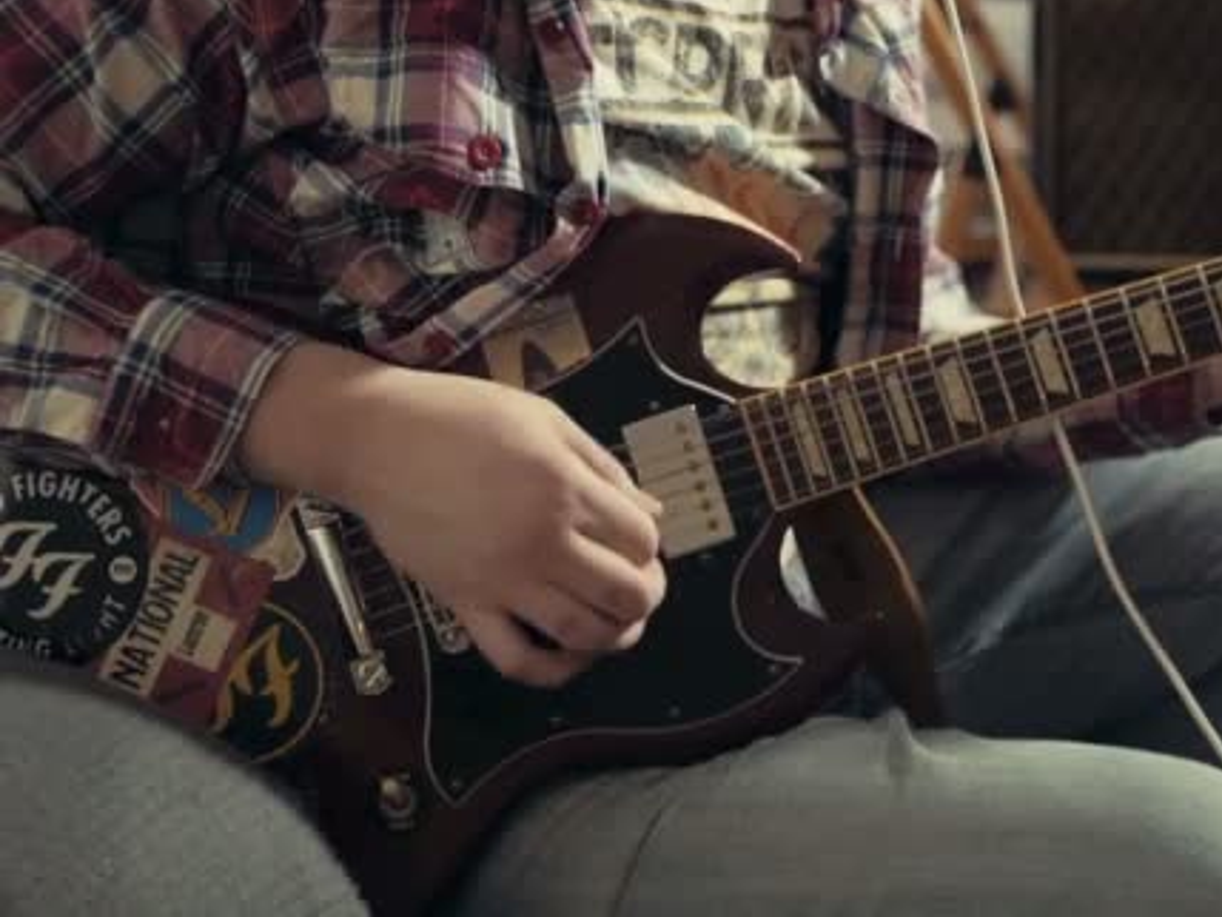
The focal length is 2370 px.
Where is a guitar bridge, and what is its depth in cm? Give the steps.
Pixel: (346, 599)
Edge pixels: (306, 502), (377, 693)
Size in the image = √((377 - 306)² + (693 - 502)²) = 204 px
Physical size ≈ 9.6 cm
Distance from the camera = focal length · physical size / size in the image = 2370 · 9.6 / 204 = 111.5 cm
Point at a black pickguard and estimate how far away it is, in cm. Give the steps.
Pixel: (673, 642)
Edge pixels: (457, 795), (719, 397)
Size in the image = √((719 - 457)² + (795 - 397)²) = 476 px
Physical size ≈ 22.9 cm
Distance from the camera = focal length · physical size / size in the image = 2370 · 22.9 / 476 = 114.0 cm
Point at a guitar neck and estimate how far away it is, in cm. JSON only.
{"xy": [1078, 348], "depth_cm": 117.7}
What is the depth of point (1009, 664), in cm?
132.3
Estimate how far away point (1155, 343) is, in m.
1.18
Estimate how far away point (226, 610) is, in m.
1.11
